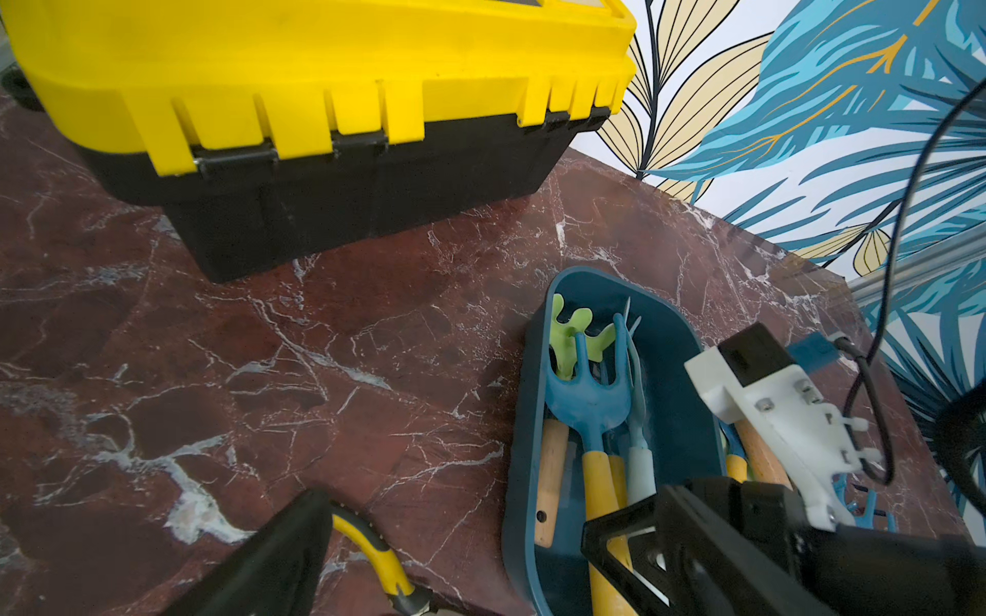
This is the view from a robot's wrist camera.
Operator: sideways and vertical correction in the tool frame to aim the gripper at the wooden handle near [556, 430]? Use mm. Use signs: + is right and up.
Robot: (50, -113)
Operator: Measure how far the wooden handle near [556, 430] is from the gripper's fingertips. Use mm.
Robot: 184
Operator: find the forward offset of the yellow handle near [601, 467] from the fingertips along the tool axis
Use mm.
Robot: 115
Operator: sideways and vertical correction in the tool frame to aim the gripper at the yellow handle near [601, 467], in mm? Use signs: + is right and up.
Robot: (80, -126)
